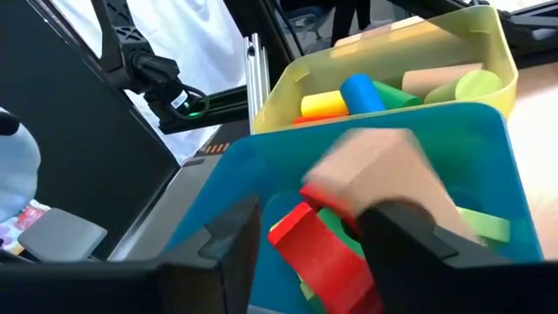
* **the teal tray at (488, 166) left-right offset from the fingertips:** 10.7 centimetres to the right
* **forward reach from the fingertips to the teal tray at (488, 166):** 4.9 centimetres
